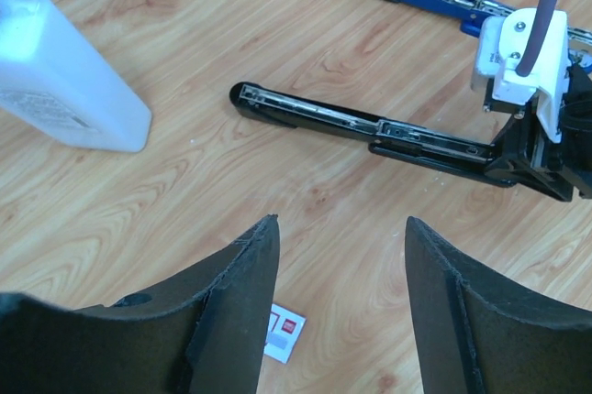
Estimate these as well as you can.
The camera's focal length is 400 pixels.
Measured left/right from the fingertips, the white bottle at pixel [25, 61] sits 181 millimetres left.
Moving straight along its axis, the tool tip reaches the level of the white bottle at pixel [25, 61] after 111 millimetres.
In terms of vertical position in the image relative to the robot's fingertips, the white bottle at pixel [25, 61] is further up.
